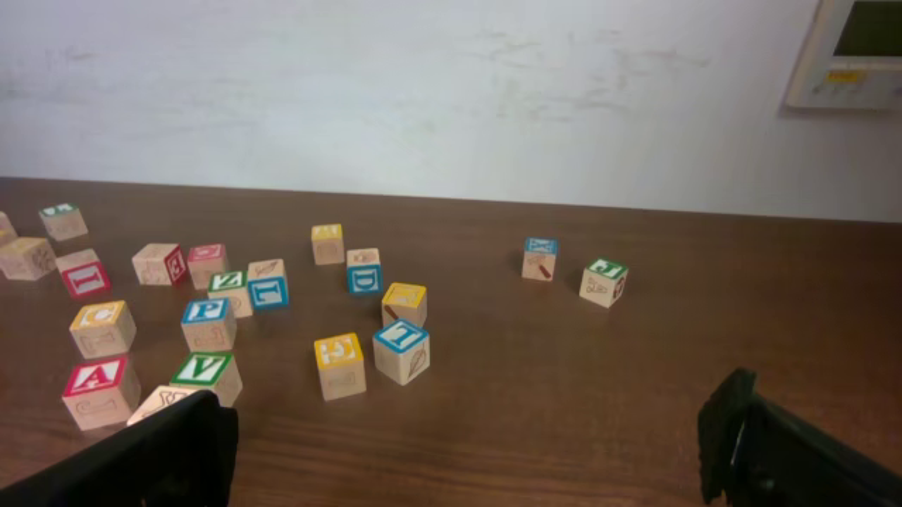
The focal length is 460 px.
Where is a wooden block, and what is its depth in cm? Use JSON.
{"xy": [340, 354], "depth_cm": 32.0}
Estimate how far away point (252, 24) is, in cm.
55.0
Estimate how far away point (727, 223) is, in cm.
58.5
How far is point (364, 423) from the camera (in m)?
0.306
